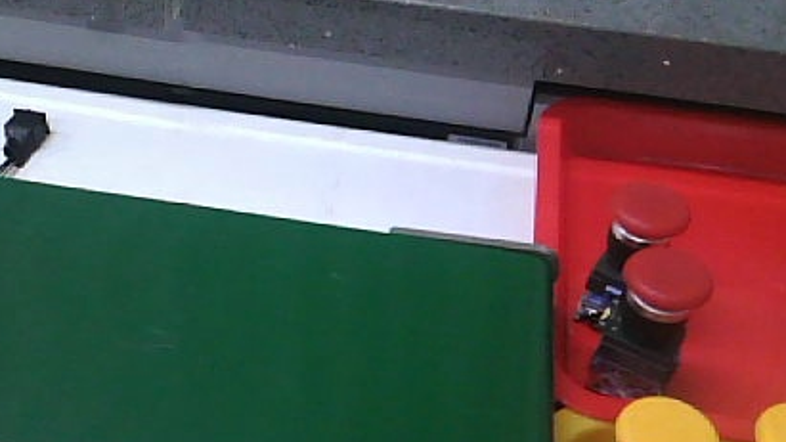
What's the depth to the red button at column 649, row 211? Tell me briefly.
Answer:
Approximately 44.3 centimetres.
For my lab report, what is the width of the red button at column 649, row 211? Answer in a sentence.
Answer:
That'd be about 3.4 centimetres.
